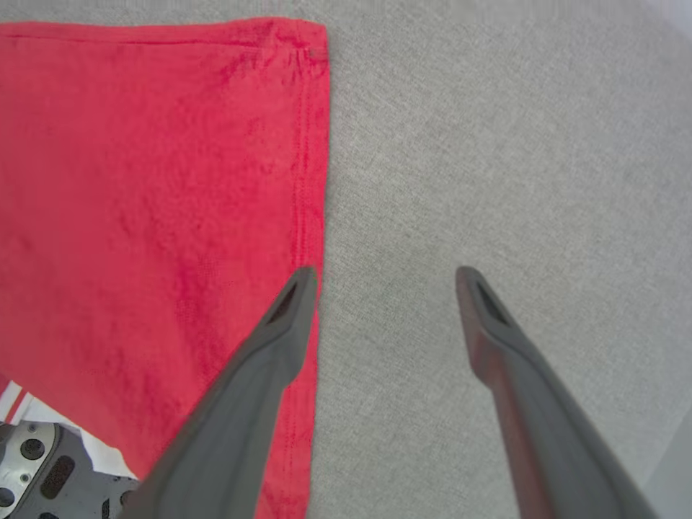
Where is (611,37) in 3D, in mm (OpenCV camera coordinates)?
(203, -170, 243)

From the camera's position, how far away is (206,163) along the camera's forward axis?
0.221m

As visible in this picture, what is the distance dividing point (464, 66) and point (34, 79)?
0.268 m

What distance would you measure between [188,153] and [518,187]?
21.4 centimetres

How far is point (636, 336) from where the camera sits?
24.4 cm

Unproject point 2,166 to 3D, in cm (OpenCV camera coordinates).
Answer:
(-20.7, -5.6, 22.2)

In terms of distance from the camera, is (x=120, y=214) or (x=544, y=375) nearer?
(x=544, y=375)

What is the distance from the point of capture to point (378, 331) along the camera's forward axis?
231 mm

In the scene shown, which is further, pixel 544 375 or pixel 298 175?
pixel 298 175

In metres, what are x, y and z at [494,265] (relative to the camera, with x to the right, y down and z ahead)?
(0.101, 0.004, 0.233)

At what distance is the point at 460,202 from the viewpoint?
23.0cm

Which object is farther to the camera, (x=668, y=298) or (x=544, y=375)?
(x=668, y=298)

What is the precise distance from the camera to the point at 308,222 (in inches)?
8.81

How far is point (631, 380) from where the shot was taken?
9.68 inches

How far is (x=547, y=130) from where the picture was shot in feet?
0.767

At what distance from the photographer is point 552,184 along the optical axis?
0.234 metres

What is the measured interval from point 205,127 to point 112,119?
0.180ft

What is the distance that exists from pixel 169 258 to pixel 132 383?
0.262ft

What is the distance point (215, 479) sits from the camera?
58 mm

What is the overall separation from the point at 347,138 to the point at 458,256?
0.106 m

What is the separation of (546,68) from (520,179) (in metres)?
0.084
